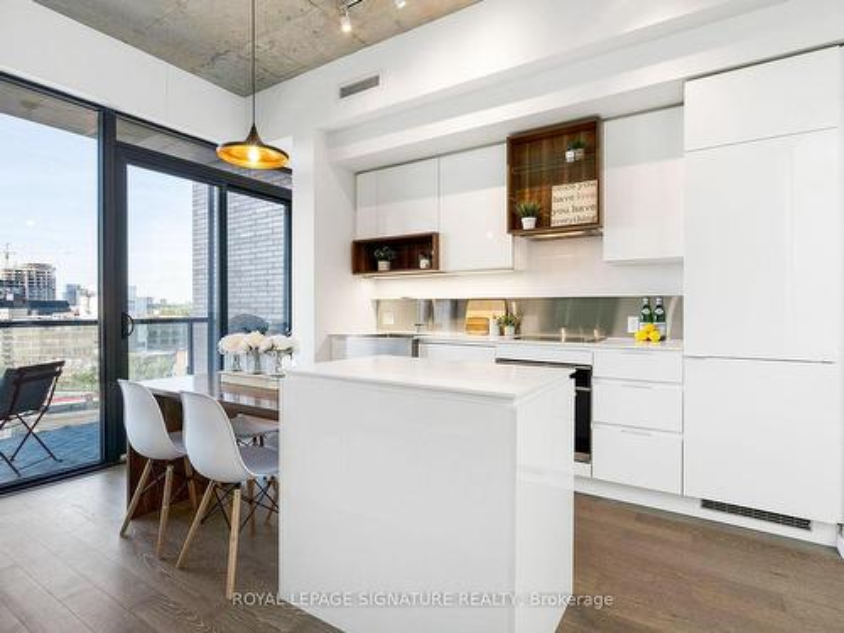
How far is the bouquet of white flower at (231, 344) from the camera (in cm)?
267.8
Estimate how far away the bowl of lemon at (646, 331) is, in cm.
330.5
